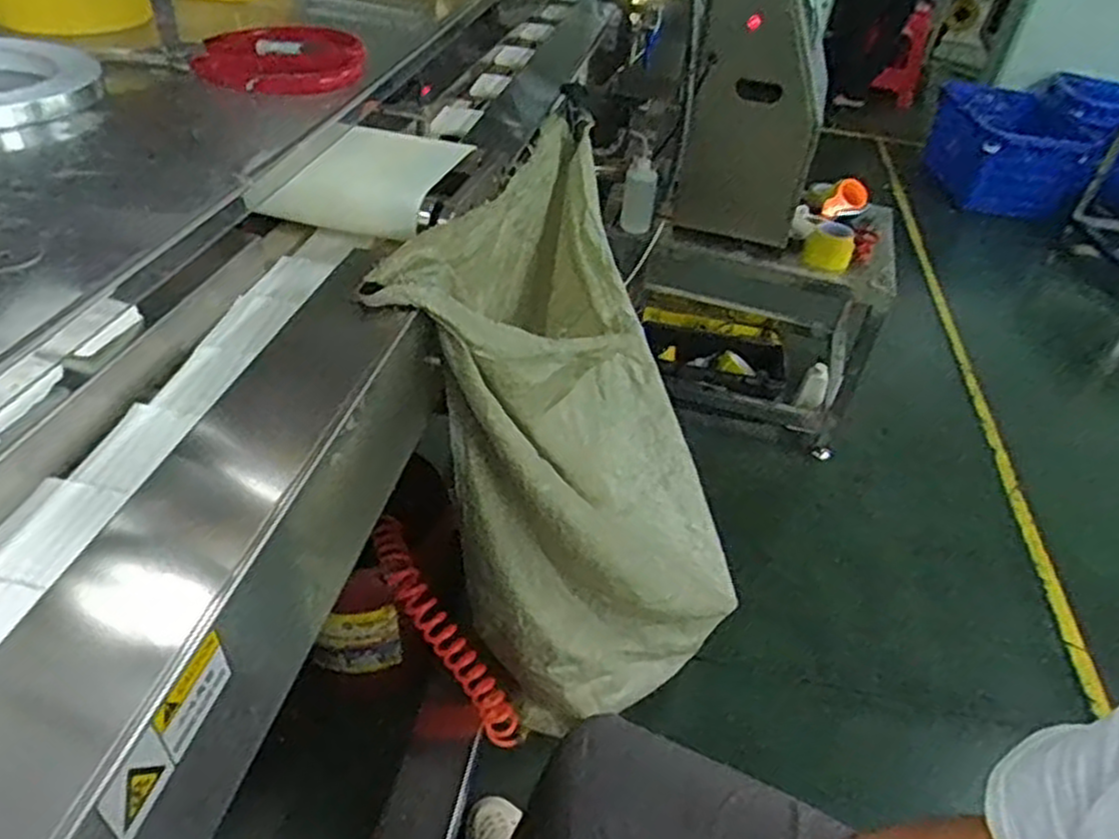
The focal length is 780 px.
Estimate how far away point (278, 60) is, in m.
0.46
